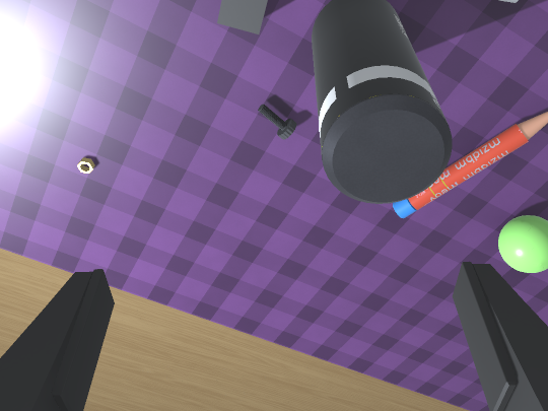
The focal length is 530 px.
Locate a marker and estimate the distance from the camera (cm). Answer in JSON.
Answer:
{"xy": [477, 161], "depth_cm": 35.8}

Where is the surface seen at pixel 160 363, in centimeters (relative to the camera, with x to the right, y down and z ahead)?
(-40.8, 57.2, 195.3)

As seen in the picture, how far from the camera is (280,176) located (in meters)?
0.39

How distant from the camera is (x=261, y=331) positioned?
1.634ft

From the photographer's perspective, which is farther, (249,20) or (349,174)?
(249,20)

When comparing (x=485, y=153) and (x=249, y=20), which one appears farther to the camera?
(x=485, y=153)

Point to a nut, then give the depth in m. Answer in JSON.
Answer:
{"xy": [83, 167], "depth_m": 0.382}

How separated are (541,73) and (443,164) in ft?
0.54

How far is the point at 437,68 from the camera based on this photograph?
0.33m

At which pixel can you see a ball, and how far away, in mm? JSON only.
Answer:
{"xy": [530, 244], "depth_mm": 374}

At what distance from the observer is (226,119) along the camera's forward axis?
35.7 cm

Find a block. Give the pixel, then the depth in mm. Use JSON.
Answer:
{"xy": [244, 1], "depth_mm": 284}

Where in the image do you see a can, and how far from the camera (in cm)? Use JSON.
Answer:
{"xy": [374, 104], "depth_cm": 20.1}

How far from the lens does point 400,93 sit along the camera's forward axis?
20.1cm

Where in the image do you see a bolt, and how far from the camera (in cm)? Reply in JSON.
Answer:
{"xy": [277, 121], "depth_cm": 34.6}

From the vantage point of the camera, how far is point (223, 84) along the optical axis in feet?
1.12

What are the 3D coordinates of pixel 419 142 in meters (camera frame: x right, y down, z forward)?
(0.057, -0.025, 0.209)

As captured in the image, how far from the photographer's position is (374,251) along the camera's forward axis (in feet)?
1.41

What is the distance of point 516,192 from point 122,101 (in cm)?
28.7

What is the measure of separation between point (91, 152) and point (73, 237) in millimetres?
87

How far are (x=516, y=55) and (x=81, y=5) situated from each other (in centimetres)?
26.3

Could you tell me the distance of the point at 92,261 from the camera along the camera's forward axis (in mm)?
445

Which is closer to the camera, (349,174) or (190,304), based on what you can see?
(349,174)
